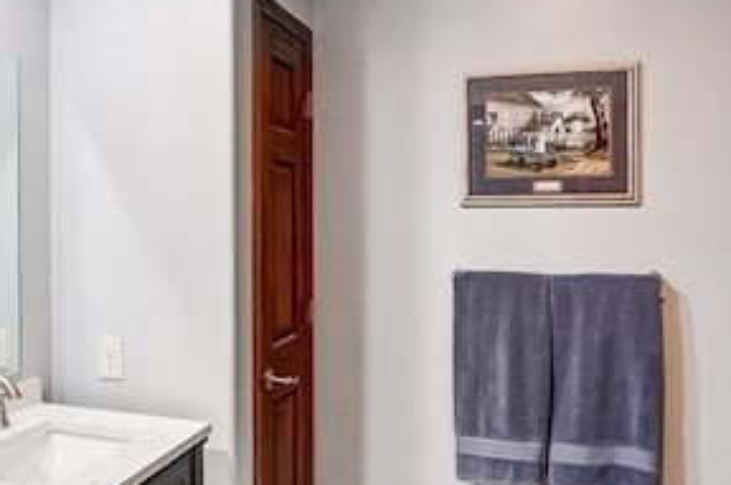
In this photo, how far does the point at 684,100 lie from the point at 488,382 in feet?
3.56

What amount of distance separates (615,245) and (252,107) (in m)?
1.25

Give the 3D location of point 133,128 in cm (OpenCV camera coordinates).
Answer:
(-68, -33, 202)

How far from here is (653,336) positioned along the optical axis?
2.39 meters

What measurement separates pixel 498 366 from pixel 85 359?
1324 millimetres

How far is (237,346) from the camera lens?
2.01 m

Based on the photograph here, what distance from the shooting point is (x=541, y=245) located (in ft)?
8.21

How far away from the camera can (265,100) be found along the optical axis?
7.06 feet

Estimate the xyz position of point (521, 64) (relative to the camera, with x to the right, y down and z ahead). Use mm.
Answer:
(503, -598, 2495)

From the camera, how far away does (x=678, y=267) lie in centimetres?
244

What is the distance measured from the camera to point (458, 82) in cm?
255

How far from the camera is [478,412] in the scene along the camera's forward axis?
8.18ft

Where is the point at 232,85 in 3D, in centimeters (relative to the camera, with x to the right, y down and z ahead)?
(-37, -43, 194)

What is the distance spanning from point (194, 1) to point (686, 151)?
1.59 meters

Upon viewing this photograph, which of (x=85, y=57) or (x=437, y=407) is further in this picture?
(x=437, y=407)

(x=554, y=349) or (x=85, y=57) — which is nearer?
(x=85, y=57)

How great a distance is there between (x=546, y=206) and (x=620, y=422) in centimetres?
72

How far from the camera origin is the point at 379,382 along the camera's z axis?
8.70 ft

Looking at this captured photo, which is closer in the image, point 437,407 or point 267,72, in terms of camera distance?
point 267,72

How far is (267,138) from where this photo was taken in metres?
2.16

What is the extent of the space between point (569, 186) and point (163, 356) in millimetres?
1410
